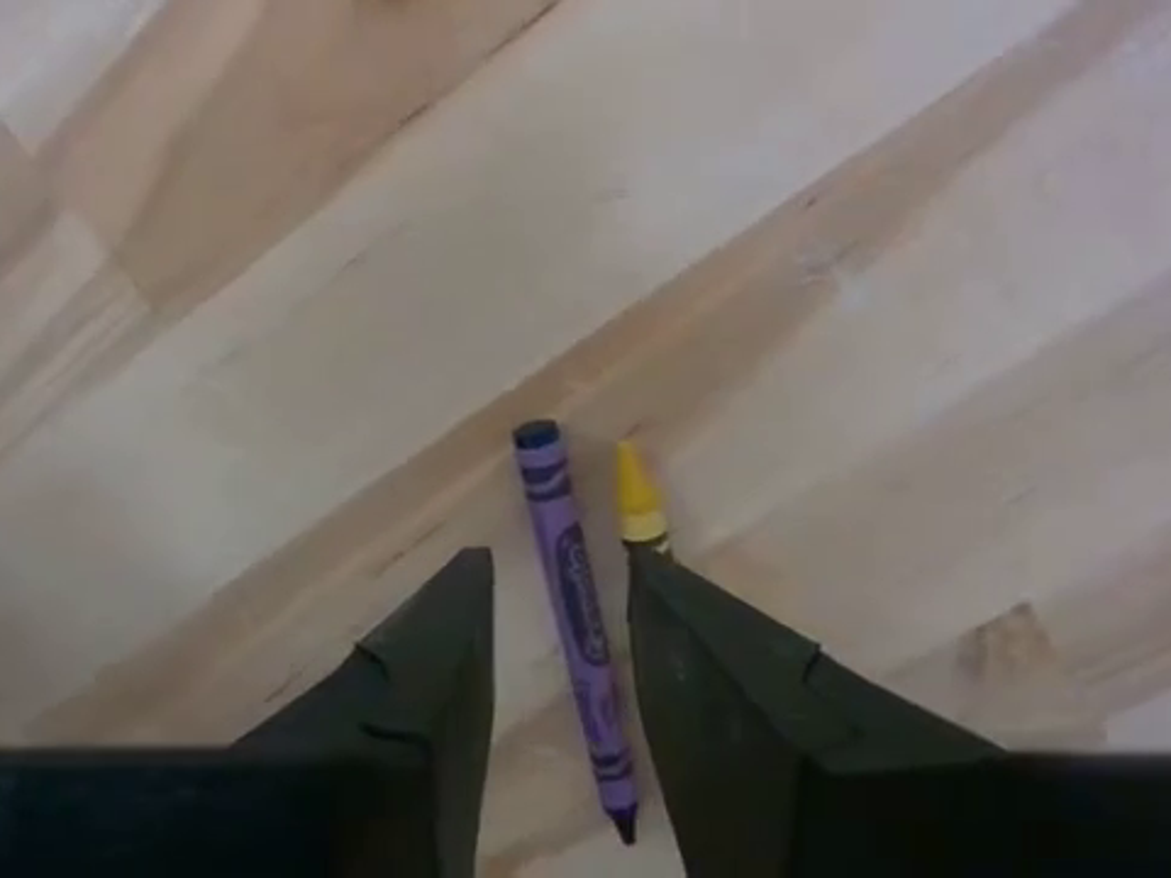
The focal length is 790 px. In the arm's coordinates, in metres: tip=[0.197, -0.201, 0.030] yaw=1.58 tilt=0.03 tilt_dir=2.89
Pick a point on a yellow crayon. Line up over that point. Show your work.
Yellow crayon: pixel (640, 496)
Going straight down, the gripper lands at: (550, 506)
Offset right in the picture ≈ 0.016 m
Offset up in the picture ≈ 0.000 m
Picture right, in the arm's axes = (cos(yaw), sin(yaw)) = (cos(1.58), sin(1.58)) = (-0.009, 1.000)
Picture up, in the arm's axes = (-sin(yaw), cos(yaw)) = (-1.000, -0.009)
Move = offset right × picture right + offset up × picture up = 0.016 × (-0.009, 1.000) + 0.000 × (-1.000, -0.009) = (0.000, 0.016) m
Target = tip + move = (0.197, -0.201) + (0.000, 0.016) = (0.197, -0.185) m
Distance to move = √(0.000² + 0.016²) = 0.016 m
Lined up to begin with (within 0.02 m)? 0.016 < 0.02, so yes
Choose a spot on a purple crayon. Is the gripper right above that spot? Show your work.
Purple crayon: pixel (574, 620)
Going straight down, the gripper lands at: (550, 506)
Offset right in the picture ≈ 0.005 m
Offset up in the picture ≈ -0.022 m
Picture right, in the arm's axes = (cos(yaw), sin(yaw)) = (cos(1.58), sin(1.58)) = (-0.009, 1.000)
Picture up, in the arm's axes = (-sin(yaw), cos(yaw)) = (-1.000, -0.009)
Move = offset right × picture right + offset up × picture up = 0.005 × (-0.009, 1.000) + (-0.022) × (-1.000, -0.009) = (0.022, 0.005) m
Target = tip + move = (0.197, -0.201) + (0.022, 0.005) = (0.219, -0.196) m
Distance to move = √(0.022² + 0.005²) = 0.023 m
Lined up (within 0.02 m)? 0.023 ≥ 0.02, so no
